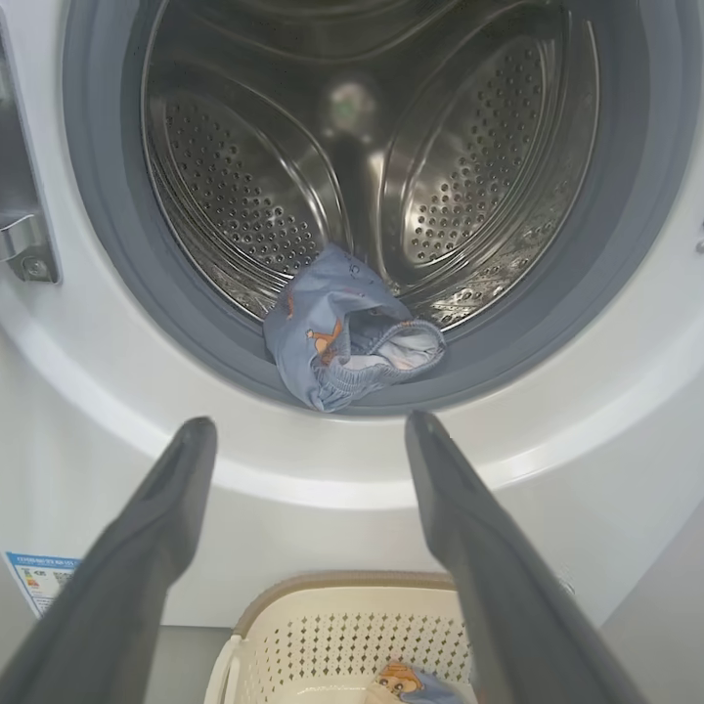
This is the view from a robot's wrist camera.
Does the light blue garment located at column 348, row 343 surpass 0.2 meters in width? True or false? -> false
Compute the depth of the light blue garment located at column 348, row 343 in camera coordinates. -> 34.5 centimeters
